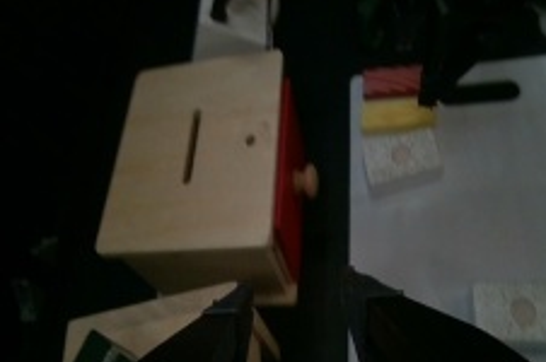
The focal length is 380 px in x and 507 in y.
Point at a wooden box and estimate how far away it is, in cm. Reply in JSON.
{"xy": [208, 182], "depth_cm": 29.7}
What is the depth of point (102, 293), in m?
0.40
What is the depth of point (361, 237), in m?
0.36
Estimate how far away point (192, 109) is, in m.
0.33
